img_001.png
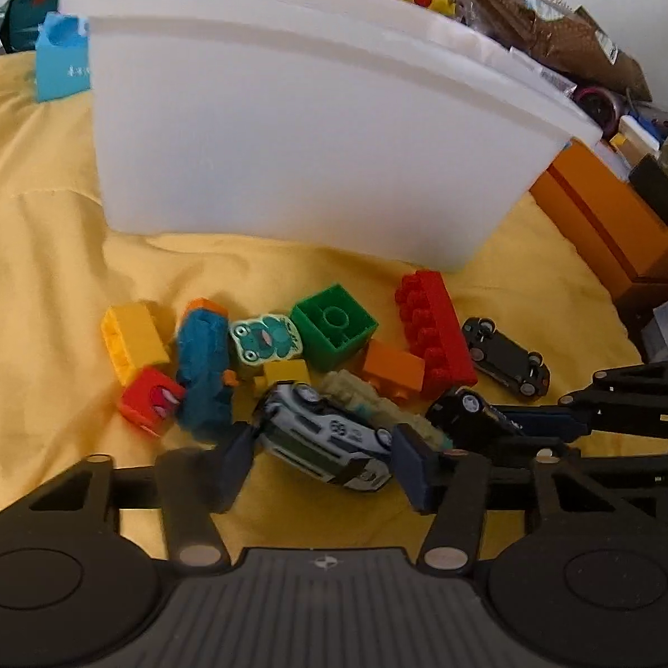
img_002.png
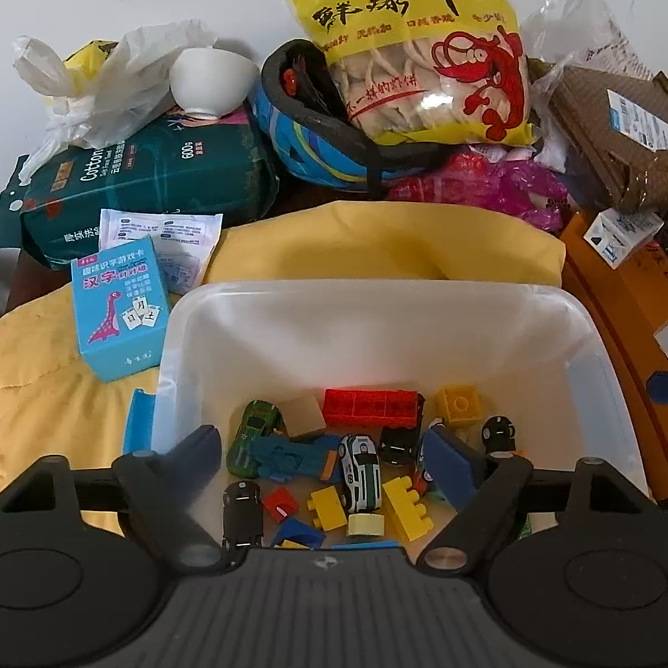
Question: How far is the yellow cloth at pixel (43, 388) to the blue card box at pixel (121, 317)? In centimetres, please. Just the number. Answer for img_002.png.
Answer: 10.0

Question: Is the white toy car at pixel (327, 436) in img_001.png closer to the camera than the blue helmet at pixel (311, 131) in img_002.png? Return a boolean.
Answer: true

